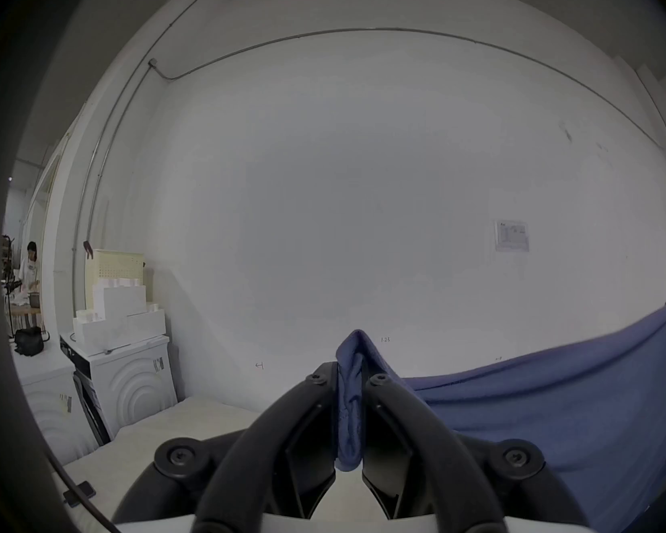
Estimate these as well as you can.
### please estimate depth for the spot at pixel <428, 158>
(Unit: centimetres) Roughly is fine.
approx. 100 cm

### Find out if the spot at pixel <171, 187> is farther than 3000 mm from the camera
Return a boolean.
false

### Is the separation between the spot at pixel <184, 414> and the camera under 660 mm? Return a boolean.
false

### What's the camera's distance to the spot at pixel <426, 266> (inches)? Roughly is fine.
approx. 39 in

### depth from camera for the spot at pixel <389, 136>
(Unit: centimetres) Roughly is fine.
approx. 104 cm

